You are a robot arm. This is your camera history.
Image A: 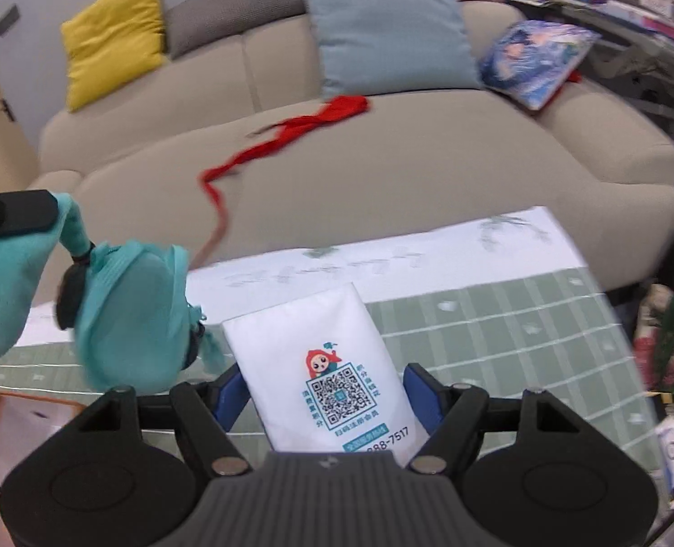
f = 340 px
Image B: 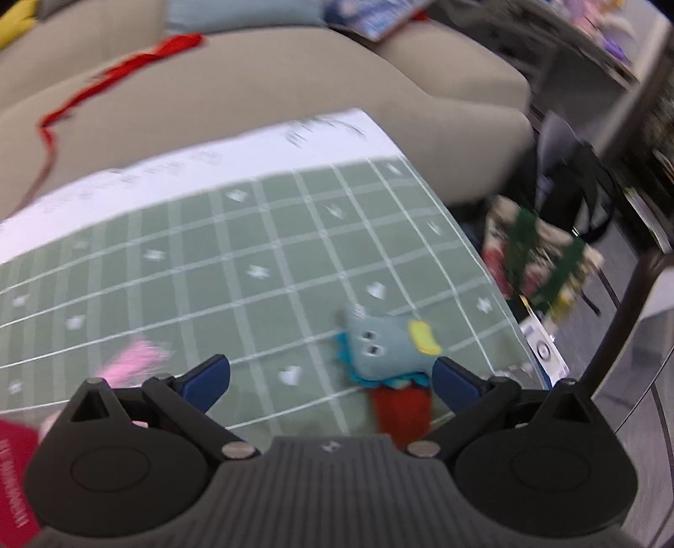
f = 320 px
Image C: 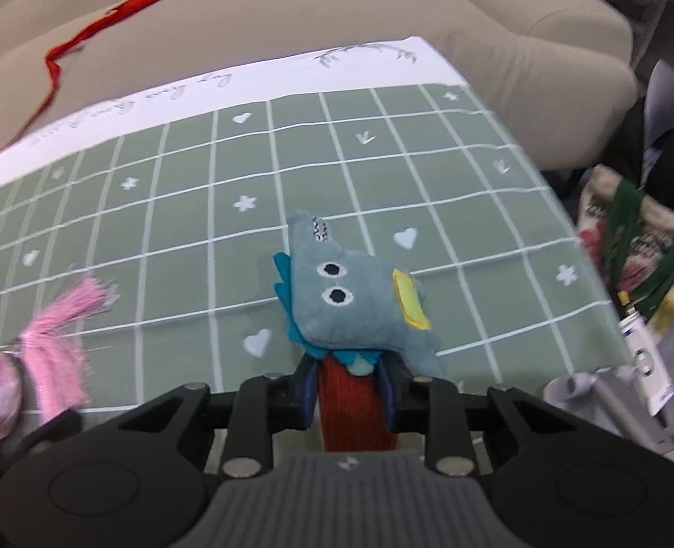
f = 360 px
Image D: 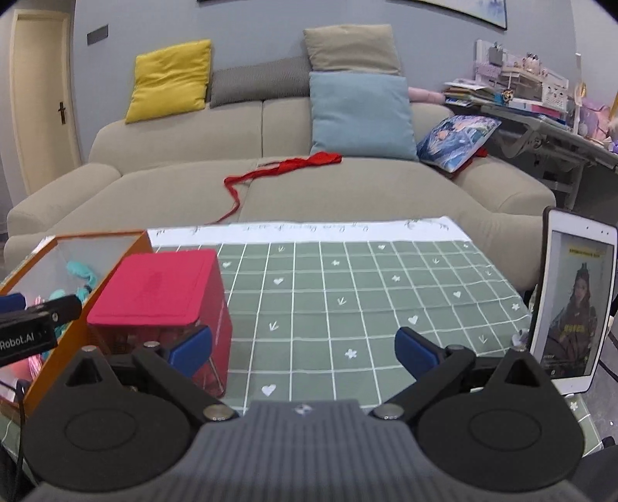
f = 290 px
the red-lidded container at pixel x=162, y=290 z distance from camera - 0.242 m
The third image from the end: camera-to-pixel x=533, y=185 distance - 0.589 m
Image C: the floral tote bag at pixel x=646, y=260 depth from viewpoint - 0.475 m
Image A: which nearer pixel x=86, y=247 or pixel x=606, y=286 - Pixel x=86, y=247
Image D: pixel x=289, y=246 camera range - 0.527 m
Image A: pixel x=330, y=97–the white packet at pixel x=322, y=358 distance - 0.808 m
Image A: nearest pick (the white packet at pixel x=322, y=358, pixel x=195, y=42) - The white packet at pixel x=322, y=358
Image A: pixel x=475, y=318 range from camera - 0.357 m
